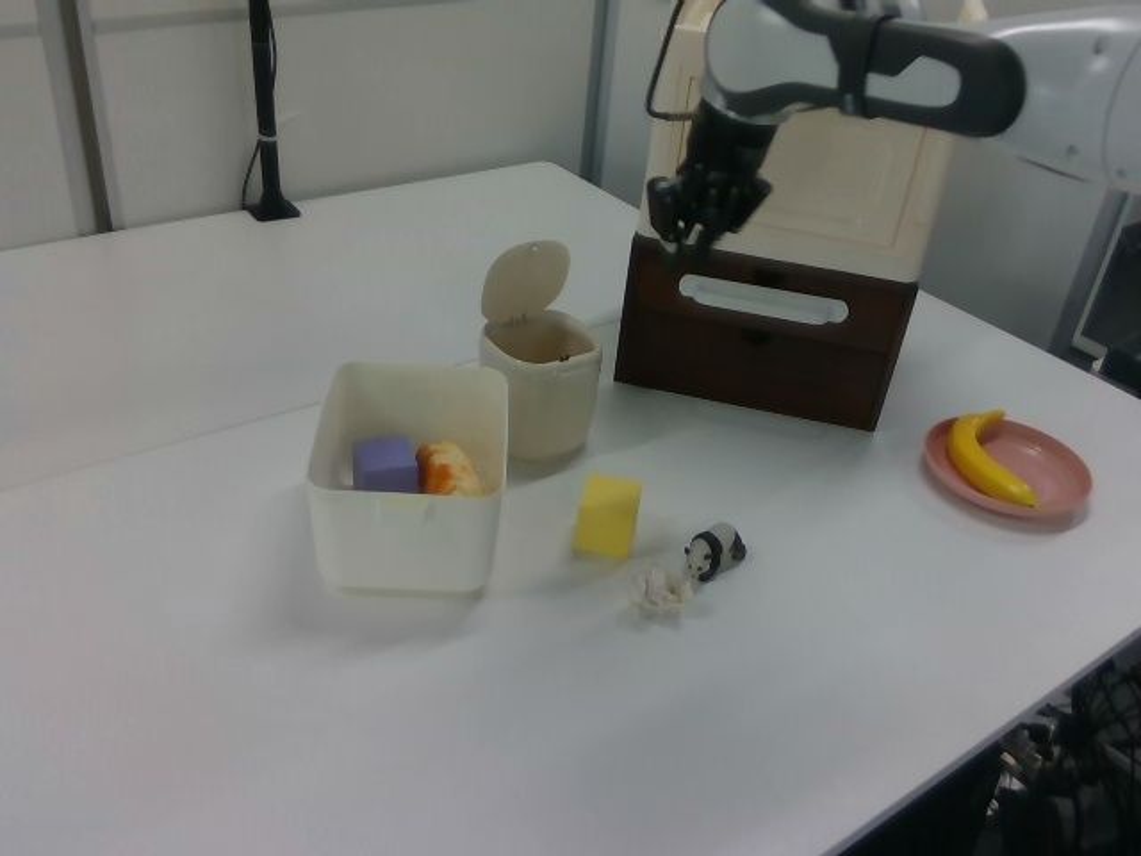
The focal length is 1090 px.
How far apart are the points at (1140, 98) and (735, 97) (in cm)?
28.1
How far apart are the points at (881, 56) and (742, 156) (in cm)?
26.4
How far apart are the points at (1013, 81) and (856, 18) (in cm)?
12.2
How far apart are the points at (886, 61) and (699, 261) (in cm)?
39.7
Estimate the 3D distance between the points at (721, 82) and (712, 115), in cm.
17.3
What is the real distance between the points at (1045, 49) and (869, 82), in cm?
11.0
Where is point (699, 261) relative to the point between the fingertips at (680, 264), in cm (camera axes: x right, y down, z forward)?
1.9, -0.3, -0.4
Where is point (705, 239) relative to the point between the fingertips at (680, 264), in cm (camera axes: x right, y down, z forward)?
2.3, -2.2, -1.7
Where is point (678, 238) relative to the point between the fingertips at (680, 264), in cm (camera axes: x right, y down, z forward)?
-0.7, -1.8, -4.9
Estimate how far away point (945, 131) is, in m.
0.702
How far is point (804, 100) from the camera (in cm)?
76.5
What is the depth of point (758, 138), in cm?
96.0
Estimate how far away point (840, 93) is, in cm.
73.9
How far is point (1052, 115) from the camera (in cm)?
66.0
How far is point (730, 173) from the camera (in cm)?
98.0
